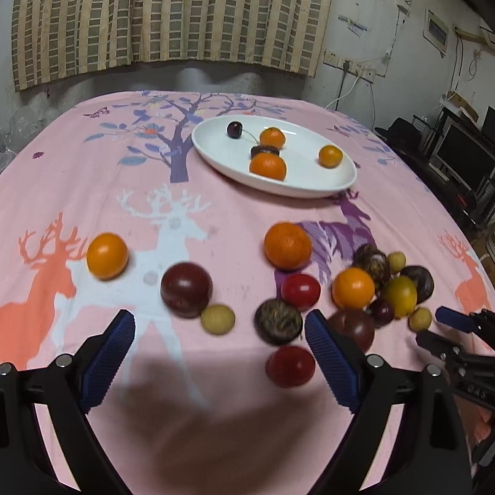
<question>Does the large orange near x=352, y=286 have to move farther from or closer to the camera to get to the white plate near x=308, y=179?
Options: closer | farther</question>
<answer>farther</answer>
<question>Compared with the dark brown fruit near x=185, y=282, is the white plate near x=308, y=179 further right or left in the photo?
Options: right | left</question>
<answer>right</answer>
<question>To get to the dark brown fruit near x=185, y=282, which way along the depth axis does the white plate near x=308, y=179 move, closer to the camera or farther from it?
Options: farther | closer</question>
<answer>closer</answer>
